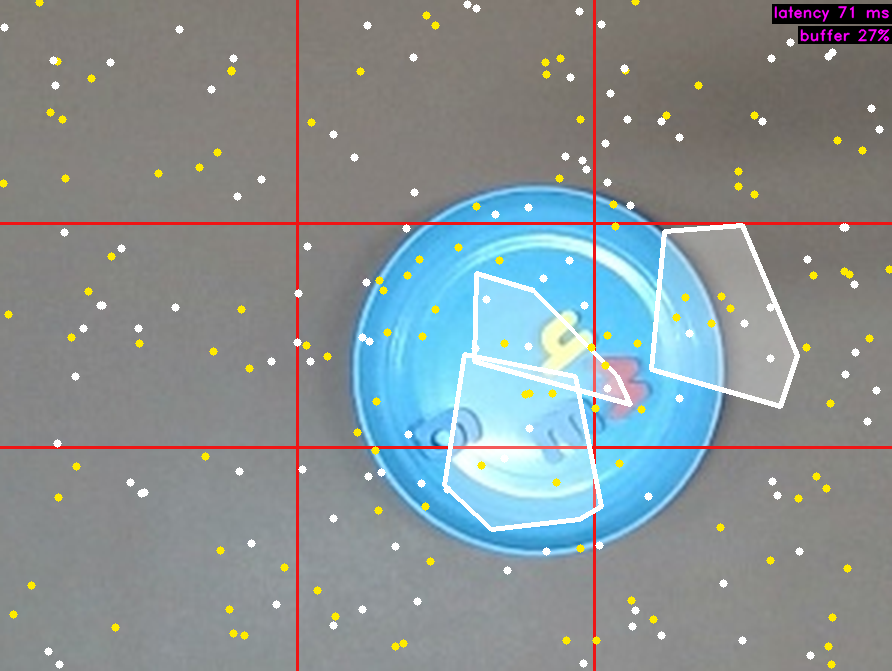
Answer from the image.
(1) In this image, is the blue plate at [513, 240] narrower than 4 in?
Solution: no
